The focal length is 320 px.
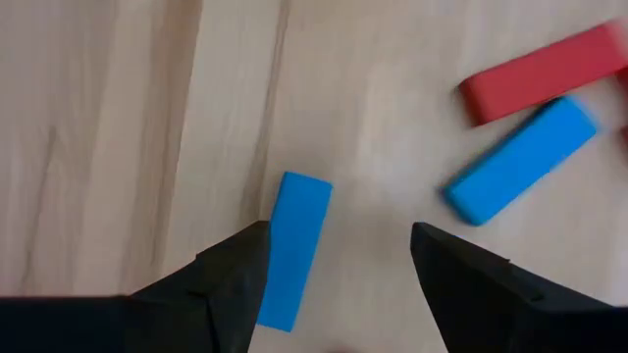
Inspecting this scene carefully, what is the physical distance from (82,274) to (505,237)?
0.727ft

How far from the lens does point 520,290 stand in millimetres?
61

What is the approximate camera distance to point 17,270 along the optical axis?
16.6cm

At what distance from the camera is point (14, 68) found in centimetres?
16.7

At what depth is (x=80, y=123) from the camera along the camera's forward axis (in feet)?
0.545

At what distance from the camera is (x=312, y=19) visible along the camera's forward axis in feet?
0.539

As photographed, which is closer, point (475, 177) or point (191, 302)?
point (191, 302)

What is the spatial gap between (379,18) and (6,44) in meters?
0.198

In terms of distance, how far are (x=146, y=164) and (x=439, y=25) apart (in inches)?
6.63

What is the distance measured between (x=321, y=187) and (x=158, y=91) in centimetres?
10.0

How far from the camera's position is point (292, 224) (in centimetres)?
15.1

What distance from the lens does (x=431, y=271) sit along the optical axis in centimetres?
9.2

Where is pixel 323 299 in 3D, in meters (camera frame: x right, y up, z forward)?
(0.004, -0.063, 0.163)

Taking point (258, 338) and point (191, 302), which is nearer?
point (191, 302)

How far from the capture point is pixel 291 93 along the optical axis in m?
0.164

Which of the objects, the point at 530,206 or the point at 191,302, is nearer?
the point at 191,302

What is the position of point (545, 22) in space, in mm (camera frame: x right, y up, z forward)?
(118, 81, 162)
